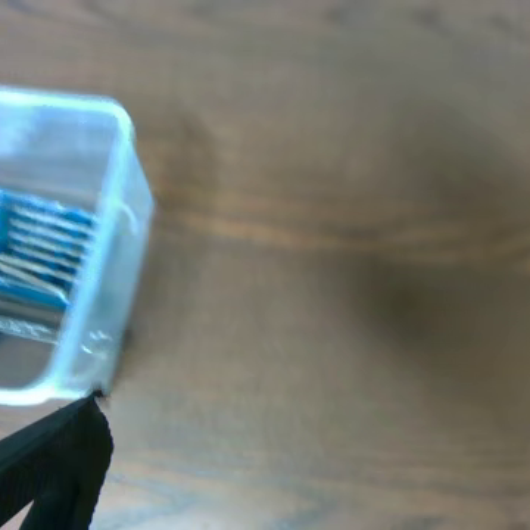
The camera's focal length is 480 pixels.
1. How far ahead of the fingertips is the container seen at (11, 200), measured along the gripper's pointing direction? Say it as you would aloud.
Twenty-seven centimetres
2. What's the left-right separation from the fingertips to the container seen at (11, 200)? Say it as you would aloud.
Twenty-five centimetres left
